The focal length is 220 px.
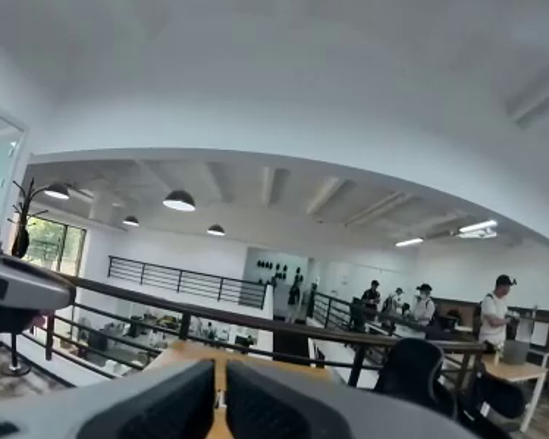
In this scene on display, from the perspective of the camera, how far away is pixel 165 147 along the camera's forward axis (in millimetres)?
1532

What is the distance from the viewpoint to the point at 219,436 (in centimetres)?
48.3

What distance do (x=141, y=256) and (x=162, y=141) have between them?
5575mm

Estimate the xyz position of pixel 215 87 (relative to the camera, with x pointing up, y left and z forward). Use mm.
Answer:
(1109, 443, 1692)

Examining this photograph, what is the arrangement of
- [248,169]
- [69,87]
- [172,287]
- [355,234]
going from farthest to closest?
[355,234] → [172,287] → [248,169] → [69,87]

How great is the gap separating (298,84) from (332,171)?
781mm

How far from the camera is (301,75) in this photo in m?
1.803

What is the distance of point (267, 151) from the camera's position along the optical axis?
160.3 cm

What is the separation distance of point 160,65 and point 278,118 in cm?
123.2

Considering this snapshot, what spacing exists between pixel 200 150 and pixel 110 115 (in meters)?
0.967

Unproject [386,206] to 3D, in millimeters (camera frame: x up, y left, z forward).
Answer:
(348, -2634, 5173)

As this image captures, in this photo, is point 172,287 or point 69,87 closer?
point 69,87

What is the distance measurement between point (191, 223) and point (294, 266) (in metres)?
3.300

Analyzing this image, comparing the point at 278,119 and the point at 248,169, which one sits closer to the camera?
the point at 278,119

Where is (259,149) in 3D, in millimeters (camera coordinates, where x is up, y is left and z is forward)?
(511, 101, 1600)

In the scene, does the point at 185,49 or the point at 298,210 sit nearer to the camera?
the point at 185,49

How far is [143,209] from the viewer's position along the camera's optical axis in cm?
575.9

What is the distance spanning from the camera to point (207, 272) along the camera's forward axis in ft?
19.702

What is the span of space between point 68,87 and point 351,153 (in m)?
2.908

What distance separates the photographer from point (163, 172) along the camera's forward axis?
467.1 cm

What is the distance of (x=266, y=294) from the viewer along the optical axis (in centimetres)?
601.2

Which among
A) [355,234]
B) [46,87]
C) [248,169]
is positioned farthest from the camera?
[355,234]

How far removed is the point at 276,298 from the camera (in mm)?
6279
